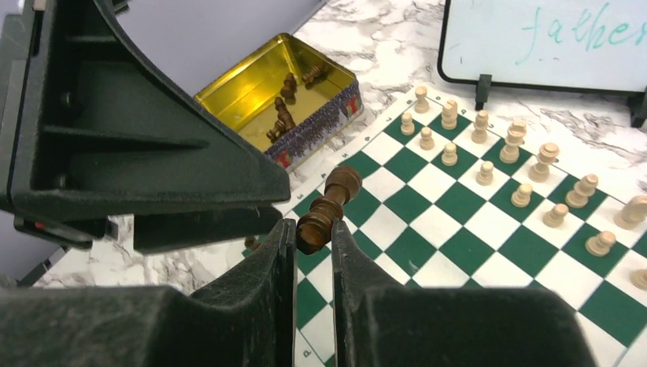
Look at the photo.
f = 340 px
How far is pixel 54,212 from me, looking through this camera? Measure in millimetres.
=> Roughly 105 mm from the viewpoint.
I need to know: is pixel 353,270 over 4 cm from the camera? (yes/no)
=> yes
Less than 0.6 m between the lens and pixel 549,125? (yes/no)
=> yes
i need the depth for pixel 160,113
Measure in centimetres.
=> The depth is 12.7 cm.
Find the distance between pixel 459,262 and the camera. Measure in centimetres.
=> Around 31.6 cm.
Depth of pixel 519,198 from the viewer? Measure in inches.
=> Roughly 12.7 in.
